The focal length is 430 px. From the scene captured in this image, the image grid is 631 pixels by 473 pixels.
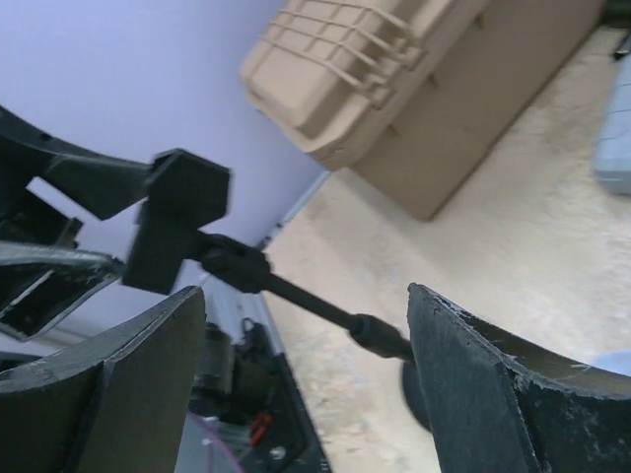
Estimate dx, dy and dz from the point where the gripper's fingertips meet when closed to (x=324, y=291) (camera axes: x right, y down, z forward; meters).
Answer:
(0.017, 0.043, 0.409)

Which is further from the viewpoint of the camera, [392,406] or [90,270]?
[392,406]

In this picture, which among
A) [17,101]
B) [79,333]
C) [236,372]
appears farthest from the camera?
[79,333]

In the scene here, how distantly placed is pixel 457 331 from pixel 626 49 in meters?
0.433

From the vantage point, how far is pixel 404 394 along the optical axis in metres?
0.407

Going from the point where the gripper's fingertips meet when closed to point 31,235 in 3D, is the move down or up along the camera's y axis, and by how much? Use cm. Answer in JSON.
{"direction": "up", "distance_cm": 2.9}

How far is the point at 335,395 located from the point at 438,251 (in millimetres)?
194

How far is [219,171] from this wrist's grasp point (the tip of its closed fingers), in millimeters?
74

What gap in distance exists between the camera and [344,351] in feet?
1.610

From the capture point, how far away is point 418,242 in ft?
1.596

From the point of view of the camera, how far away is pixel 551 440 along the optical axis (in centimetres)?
6.5

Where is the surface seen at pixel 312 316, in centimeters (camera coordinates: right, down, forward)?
(-0.5, 10.4, 55.3)

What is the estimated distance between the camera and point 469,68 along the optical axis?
0.391 m

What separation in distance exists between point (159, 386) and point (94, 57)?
1.840 ft

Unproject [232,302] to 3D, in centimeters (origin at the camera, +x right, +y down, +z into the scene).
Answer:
(-13.5, 10.6, 68.8)

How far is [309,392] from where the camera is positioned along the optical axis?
500 millimetres

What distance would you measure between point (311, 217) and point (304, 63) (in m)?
0.296

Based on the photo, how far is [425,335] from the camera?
5.09 inches

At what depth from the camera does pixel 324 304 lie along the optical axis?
277 mm

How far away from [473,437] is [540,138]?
419 millimetres

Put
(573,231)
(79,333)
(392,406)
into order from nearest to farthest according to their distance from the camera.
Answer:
(573,231)
(392,406)
(79,333)

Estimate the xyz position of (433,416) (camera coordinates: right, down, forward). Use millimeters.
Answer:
(33, 51, 121)

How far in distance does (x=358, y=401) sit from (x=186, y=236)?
0.318 m

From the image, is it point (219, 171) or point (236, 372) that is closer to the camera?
point (219, 171)

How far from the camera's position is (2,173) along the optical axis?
255 mm

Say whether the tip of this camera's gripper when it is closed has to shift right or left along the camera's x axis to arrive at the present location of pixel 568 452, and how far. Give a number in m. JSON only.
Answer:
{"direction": "right", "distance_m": 0.041}

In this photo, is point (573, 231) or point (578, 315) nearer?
point (578, 315)
